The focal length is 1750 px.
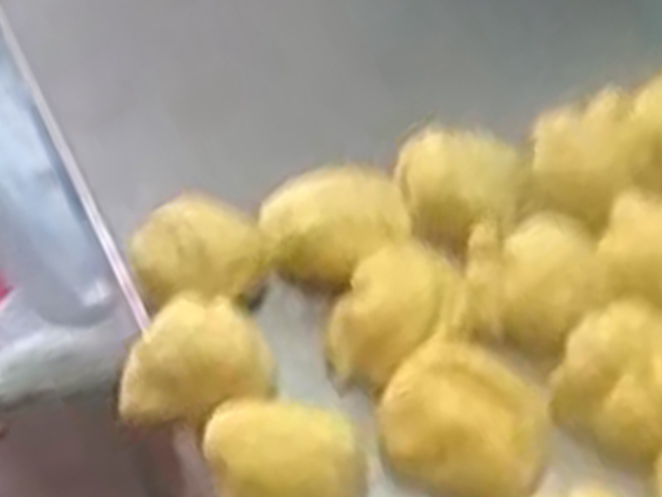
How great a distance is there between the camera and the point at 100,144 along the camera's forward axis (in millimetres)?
852

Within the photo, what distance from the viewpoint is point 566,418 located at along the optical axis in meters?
0.522

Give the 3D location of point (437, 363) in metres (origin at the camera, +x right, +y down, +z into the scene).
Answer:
(0.031, 0.034, 0.513)

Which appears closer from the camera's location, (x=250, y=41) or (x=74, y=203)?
(x=250, y=41)

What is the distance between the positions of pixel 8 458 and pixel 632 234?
488mm

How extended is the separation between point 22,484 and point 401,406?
0.521m

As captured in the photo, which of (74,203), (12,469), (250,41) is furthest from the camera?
(12,469)

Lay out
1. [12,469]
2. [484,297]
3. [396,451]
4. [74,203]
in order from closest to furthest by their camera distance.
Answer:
[396,451] < [484,297] < [74,203] < [12,469]

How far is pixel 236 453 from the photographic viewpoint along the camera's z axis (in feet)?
1.588

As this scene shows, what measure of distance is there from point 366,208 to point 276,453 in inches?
4.70

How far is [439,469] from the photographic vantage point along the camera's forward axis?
0.491m

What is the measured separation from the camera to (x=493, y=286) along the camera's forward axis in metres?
0.562

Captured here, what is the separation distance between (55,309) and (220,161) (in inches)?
5.59

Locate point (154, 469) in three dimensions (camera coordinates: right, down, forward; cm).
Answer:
(-9.4, 11.8, 93.4)

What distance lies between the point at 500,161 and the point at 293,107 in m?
0.249

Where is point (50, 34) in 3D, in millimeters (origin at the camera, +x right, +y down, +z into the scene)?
(-134, -103, 833)

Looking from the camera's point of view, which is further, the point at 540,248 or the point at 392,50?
the point at 392,50

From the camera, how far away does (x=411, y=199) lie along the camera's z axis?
0.583m

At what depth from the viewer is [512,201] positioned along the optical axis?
591 millimetres

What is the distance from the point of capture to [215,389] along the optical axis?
513 millimetres

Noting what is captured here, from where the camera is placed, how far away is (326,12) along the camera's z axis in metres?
0.801

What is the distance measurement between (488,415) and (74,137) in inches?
15.79

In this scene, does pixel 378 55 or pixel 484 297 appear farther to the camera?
pixel 378 55
